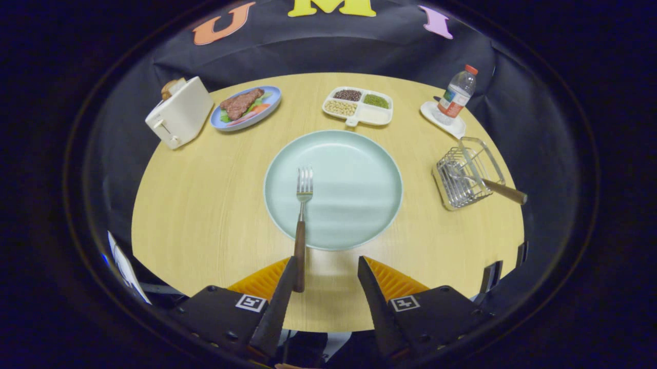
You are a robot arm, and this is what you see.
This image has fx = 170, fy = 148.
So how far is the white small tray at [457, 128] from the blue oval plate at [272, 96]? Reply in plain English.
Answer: My estimate is 20.6 in.
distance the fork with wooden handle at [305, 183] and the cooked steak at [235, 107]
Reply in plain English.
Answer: Just about 12.5 in.
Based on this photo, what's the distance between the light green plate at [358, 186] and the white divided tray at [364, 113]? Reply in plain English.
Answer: Somewhere around 8.1 in.
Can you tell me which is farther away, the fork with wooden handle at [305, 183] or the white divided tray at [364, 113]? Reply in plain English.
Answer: The more distant is the white divided tray.
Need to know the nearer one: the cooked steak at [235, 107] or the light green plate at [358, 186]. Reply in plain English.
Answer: Looks like the light green plate.
